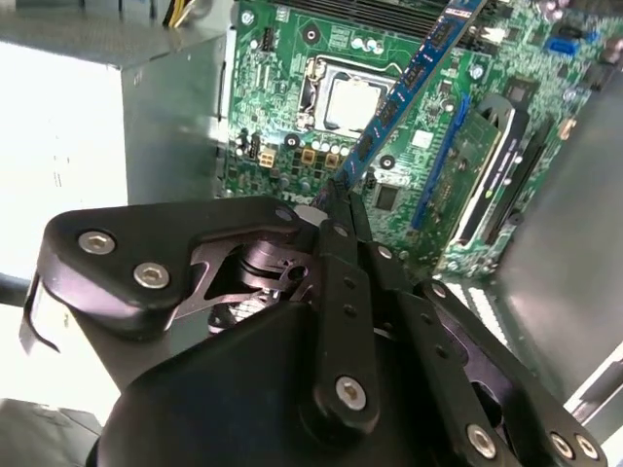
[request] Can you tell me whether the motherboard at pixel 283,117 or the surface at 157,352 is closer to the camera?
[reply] Closer: the surface at 157,352
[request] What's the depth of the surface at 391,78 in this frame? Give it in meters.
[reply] It's about 0.263 metres away.
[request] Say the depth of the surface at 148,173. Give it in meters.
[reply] About 0.184 metres from the camera.
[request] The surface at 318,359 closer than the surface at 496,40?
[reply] yes
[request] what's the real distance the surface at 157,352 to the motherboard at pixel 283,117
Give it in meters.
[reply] roughly 0.237 metres
